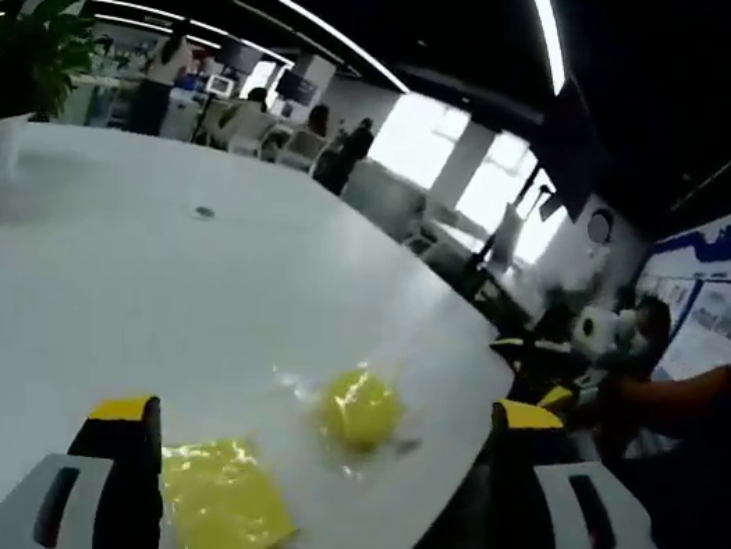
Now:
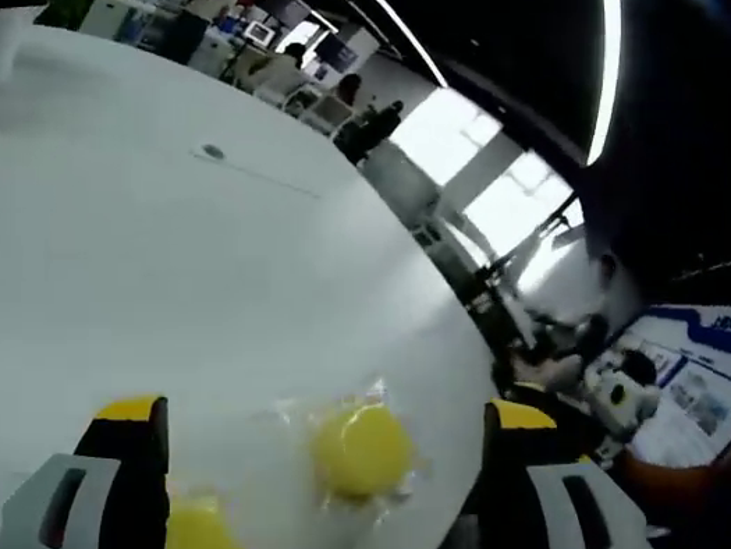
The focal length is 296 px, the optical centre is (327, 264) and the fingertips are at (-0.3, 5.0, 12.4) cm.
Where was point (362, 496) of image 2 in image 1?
[370, 447]
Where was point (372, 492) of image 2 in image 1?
[375, 441]
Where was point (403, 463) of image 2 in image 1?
[398, 412]
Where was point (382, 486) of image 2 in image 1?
[382, 434]
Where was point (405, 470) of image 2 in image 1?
[401, 416]
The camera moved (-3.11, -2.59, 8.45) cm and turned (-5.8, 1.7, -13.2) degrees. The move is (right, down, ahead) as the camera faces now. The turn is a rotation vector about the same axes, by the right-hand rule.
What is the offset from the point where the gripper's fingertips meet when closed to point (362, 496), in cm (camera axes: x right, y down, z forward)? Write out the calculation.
Match in image 1: (370, 447)
Lens distortion: too large to triangulate
Depth by eye ≈ 18.7 cm
Right of the camera ≈ 2.9 cm
Down from the camera ≈ 19.1 cm
From the fingertips = (right, down, depth) - fingertips = (2.9, 19.1, 18.7) - (-0.3, 5.0, 12.4) = (3.2, 14.1, 6.3) cm
Would closing now pinch that exact spot? no
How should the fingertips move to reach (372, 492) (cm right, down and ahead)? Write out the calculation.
Match in image 1: (375, 441)
Lens distortion: too large to triangulate
Depth by eye ≈ 16.4 cm
Right of the camera ≈ 3.2 cm
Down from the camera ≈ 16.4 cm
From the fingertips = (right, down, depth) - fingertips = (3.2, 16.4, 16.4) - (-0.3, 5.0, 12.4) = (3.5, 11.4, 4.0) cm
Would closing now pinch that exact spot? no
